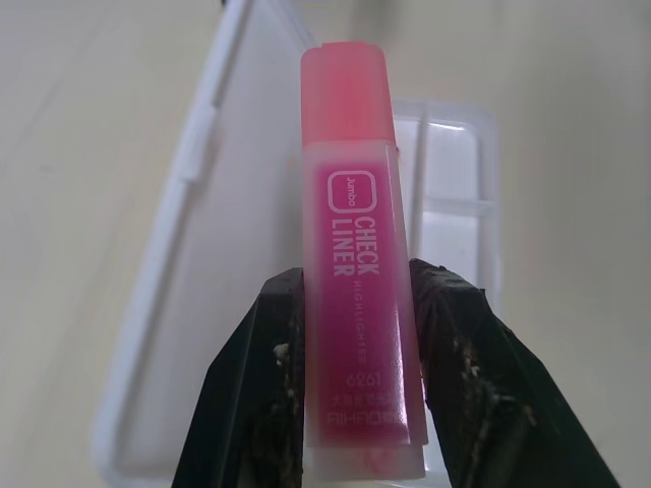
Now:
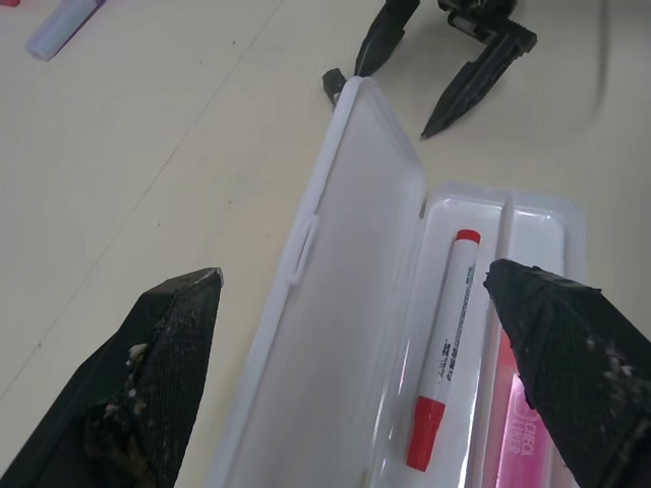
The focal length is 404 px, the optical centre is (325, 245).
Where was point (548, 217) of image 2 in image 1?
[462, 128]
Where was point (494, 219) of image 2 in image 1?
[412, 134]
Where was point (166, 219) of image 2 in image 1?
[54, 162]
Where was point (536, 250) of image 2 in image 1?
[453, 161]
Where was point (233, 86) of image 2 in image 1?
[122, 13]
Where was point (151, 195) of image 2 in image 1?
[32, 137]
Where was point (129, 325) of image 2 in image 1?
on the gripper
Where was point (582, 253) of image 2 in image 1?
[495, 161]
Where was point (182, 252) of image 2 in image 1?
[78, 197]
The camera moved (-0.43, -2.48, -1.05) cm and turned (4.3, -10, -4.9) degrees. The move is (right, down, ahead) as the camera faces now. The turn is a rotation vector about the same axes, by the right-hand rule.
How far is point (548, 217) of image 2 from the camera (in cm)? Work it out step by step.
In image 1: (462, 128)
Lens distortion: small
Corrected for the turn = (462, 128) rotated by (-4.3, 10, 4.9) degrees = (552, 168)
Disparity in y = 168 − 217 = -49 px
Pixels from centre = 168 − 245 = -77 px
Depth = (focal length × move down − pixels from centre × move ahead) ÷ disparity = (404 × (-2.48) − (-77) × (-1.05)) ÷ (-49) = (-1001.92 − 80.85) ÷ (-49) = -1082.77 ÷ (-49) = 22.1 cm
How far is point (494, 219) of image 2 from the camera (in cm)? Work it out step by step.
In image 1: (412, 134)
Lens distortion: small
Corrected for the turn = (412, 134) rotated by (-4.3, 10, 4.9) degrees = (496, 172)
Disparity in y = 172 − 219 = -47 px
Pixels from centre = 172 − 245 = -73 px
Depth = (focal length × move down − pixels from centre × move ahead) ÷ disparity = (404 × (-2.48) − (-73) × (-1.05)) ÷ (-47) = (-1001.92 − 76.65) ÷ (-47) = -1078.57 ÷ (-47) = 22.9 cm
